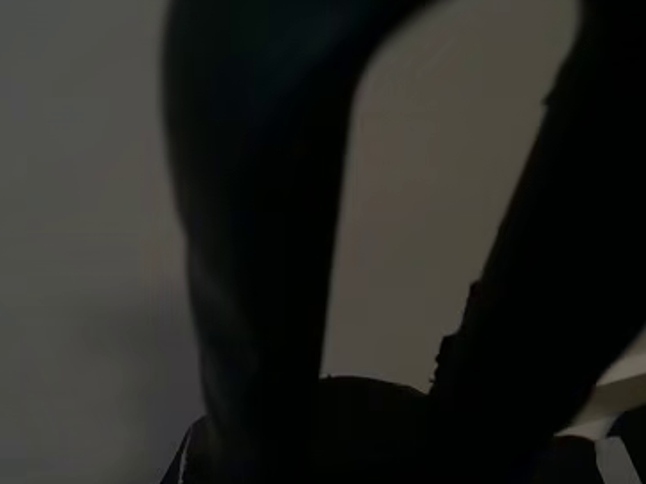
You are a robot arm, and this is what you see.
**Which of the surface at [212, 166] and the surface at [586, 445] is at the greater distance from the camera? Tell me briefly.**
That's the surface at [586, 445].

**How far is the surface at [278, 112] from me, looking through this camera? No need to be exact. Tell me briefly.**
It's about 44 millimetres away.

**Report the point-to-point distance between the surface at [212, 166] and the surface at [239, 114]. No need to be exact. Tell me briefly.**
4 millimetres or so.

**Can you estimate how far the surface at [187, 454] is from the surface at [278, 112]? No need to be exact. Tell me briefly.**
Around 52 millimetres, point to point.

**How much distance separates the camera from the surface at [239, 114]? No need to be exact. Tell me briefly.**
Approximately 45 millimetres.

**Given the surface at [634, 408] and the surface at [340, 431], return the one farther from the camera. Tell me briefly.**
My answer is the surface at [634, 408].

